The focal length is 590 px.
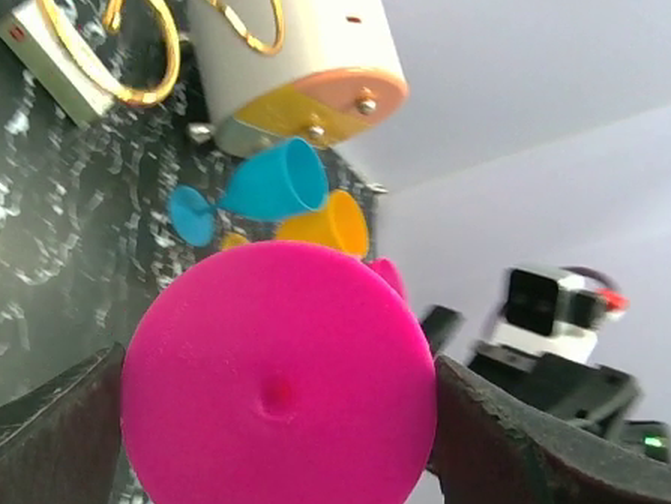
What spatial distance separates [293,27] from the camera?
63.8cm

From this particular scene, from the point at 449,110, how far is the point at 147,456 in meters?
1.03

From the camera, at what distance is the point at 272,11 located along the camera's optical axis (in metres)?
0.64

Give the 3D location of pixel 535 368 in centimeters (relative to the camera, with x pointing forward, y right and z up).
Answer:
(36.8, 12.2, -7.2)

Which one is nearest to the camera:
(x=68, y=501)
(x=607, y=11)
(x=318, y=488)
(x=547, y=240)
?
(x=68, y=501)

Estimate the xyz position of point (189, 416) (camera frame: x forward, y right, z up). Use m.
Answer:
(0.126, -0.032, -0.036)

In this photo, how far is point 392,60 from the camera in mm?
695

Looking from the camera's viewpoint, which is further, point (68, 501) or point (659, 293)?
point (659, 293)

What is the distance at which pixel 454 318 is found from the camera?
1.336 feet

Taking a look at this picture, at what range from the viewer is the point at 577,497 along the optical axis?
7.3 centimetres

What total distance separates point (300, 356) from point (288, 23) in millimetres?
578

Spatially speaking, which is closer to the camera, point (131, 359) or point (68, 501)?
point (68, 501)

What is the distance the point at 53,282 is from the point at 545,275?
1.330 ft

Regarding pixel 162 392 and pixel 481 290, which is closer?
pixel 162 392

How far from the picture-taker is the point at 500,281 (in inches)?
41.65

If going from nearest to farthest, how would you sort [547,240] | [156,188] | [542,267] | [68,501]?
[68,501]
[542,267]
[156,188]
[547,240]

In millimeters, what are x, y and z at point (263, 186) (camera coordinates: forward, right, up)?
(611, -75, 67)

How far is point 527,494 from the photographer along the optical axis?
87mm

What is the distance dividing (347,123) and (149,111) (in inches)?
9.83

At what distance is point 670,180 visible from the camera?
98.2 cm

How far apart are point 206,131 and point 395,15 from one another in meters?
0.37

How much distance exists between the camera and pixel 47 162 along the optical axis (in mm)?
538

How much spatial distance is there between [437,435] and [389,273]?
622 millimetres
